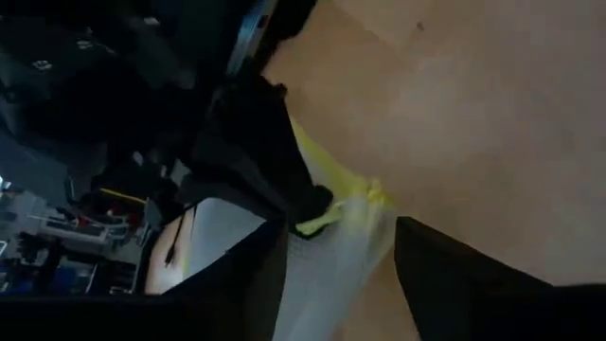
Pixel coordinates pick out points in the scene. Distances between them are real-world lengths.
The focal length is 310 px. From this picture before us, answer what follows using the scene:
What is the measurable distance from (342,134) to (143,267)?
59.4cm

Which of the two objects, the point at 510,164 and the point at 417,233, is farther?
the point at 510,164

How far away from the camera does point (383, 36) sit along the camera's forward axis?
25.2 cm

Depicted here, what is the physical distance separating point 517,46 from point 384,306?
15.2 centimetres

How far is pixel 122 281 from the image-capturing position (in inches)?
129.56

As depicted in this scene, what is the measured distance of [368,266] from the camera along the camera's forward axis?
0.596ft

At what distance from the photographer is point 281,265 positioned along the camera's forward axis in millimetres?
88

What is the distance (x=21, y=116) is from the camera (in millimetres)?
112

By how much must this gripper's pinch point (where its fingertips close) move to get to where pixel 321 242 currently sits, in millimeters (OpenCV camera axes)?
(1, 30, 108)

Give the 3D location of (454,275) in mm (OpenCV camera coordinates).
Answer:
(31, 22, 64)

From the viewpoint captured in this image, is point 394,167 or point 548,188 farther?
point 394,167

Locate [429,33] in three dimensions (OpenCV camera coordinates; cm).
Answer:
(8.6, -9.6, 21.0)

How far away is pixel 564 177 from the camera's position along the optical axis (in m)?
0.120

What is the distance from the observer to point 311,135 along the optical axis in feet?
0.944

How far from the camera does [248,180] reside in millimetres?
172

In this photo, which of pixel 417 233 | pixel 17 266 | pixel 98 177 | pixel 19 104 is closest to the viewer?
pixel 417 233

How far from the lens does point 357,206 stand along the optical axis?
19.3cm

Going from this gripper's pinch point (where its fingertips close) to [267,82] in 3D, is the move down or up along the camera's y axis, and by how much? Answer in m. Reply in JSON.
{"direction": "up", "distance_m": 0.069}

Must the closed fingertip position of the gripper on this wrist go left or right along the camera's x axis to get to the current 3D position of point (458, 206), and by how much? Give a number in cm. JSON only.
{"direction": "right", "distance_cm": 6.6}

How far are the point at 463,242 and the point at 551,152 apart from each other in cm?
5.2

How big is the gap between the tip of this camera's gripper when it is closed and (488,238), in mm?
76

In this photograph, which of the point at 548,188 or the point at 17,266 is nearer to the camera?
the point at 548,188

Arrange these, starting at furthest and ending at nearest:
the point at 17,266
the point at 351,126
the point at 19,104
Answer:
the point at 17,266 > the point at 351,126 > the point at 19,104

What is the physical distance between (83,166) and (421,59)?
20.5 cm

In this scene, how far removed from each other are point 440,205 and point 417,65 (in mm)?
103

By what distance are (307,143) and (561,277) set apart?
20.6 centimetres

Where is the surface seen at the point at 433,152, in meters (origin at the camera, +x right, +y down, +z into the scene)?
(0.073, -0.012, 0.174)
